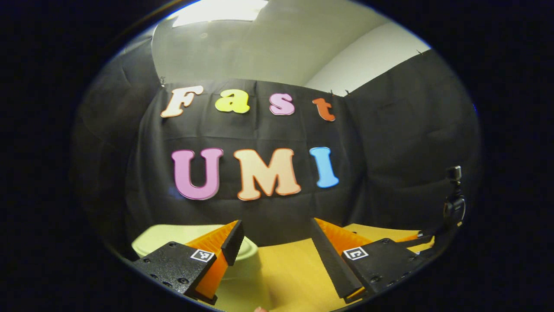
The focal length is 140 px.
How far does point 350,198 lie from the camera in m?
0.828

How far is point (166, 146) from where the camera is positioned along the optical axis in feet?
1.946

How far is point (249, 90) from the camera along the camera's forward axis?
85.2 cm

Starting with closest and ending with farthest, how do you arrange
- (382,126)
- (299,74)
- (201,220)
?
(201,220)
(382,126)
(299,74)

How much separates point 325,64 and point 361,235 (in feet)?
7.752

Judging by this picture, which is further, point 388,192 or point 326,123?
point 326,123

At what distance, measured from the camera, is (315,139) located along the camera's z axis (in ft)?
2.886

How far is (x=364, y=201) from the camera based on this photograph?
2.631 feet

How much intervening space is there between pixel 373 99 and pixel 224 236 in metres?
1.337

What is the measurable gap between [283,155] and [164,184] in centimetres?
69.3

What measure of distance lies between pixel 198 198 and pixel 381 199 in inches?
43.30

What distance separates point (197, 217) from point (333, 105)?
1.352 meters

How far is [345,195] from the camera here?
823mm

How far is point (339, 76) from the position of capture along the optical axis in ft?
4.223

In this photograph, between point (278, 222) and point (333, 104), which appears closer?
point (278, 222)

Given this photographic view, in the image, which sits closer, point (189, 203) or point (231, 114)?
point (189, 203)

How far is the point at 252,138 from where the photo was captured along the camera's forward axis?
752 mm

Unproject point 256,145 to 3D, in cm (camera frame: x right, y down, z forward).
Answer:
(-10.7, -8.8, 74.6)

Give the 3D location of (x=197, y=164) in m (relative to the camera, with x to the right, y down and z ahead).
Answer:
(-0.397, 0.025, 0.627)

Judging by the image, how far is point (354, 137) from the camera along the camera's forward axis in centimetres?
98.6

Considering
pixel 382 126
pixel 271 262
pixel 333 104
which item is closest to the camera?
pixel 271 262

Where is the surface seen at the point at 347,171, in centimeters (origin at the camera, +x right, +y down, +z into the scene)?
(50.7, 9.7, 87.8)

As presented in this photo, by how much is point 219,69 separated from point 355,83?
1.910 m
